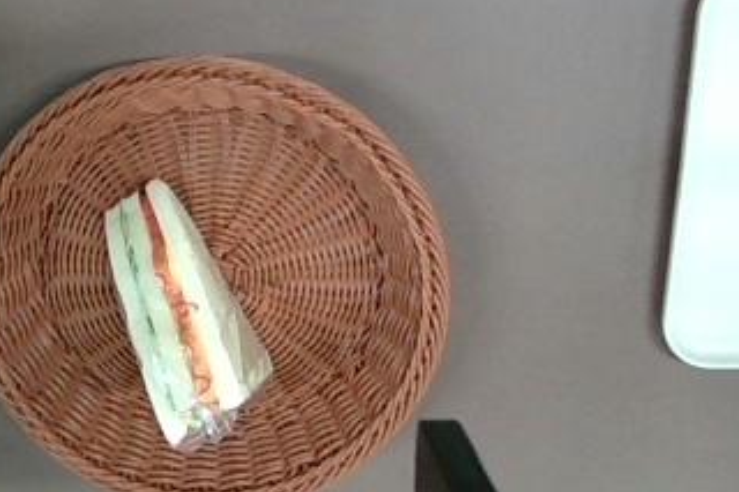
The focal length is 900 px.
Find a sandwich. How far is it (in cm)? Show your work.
Pixel: (181, 308)
Edges: (142, 188), (228, 430)
Apparent size = √((228 − 142)² + (430 − 188)²) = 257 px
Actual size ≈ 15.1 cm
Depth = focal length × actual size ÷ apparent size = 900 × 15.1 ÷ 257 = 52.9 cm
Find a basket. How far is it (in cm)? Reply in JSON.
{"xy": [326, 243], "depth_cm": 57.2}
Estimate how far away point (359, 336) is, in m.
0.586
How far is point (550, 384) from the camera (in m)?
0.607
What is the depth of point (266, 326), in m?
0.589
